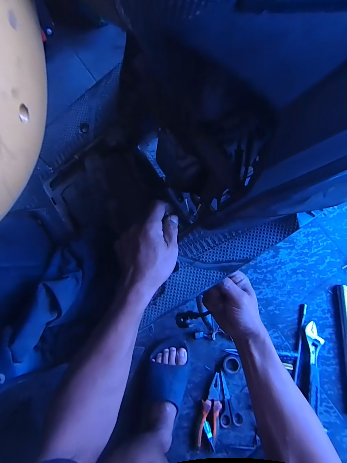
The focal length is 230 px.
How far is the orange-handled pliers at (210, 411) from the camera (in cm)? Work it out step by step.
Edge pixels: (219, 372), (208, 443)
True size across the line of sight ≈ 18.3 cm
Size in the image = √((219 − 208)² + (443 − 372)²) = 72 px
Depth = focal length × true size ÷ size in the image = 230 × 18.3 ÷ 72 = 58.5 cm
